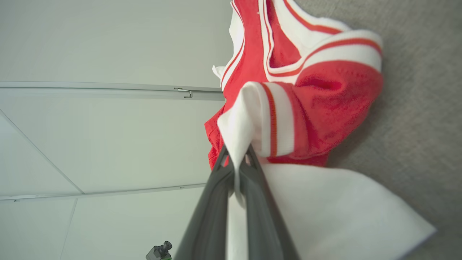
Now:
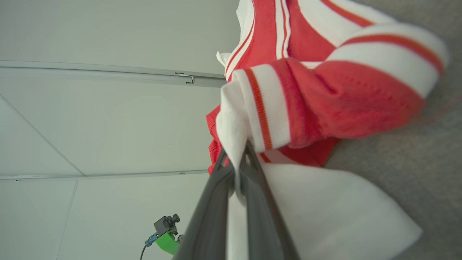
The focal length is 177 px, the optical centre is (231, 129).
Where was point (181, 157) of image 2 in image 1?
[180, 172]
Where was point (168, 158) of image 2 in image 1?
[167, 173]
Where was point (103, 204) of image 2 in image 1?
[101, 222]
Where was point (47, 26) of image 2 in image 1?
[53, 48]
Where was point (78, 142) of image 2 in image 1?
[78, 159]
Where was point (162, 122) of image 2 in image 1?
[161, 136]
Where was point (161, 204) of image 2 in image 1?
[161, 221]
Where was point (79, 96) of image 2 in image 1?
[81, 113]
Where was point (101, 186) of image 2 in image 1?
[100, 204]
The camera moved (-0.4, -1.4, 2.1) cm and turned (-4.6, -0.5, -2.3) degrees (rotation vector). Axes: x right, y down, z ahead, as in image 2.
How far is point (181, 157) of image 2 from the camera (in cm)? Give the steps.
Same point in image 1: (180, 172)
Lens distortion: small
Without the rotation = (180, 172) rotated by (4.6, 0.5, 2.3) degrees = (181, 155)
Shift in y = 155 − 157 = -2 px, too small to triangulate
Depth by eye ≈ 111.7 cm
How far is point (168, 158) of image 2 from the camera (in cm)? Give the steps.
Same point in image 1: (167, 173)
Lens distortion: small
Without the rotation = (167, 173) rotated by (4.6, 0.5, 2.3) degrees = (168, 156)
Shift in y = 156 − 158 = -2 px, too small to triangulate
Depth by eye ≈ 108.7 cm
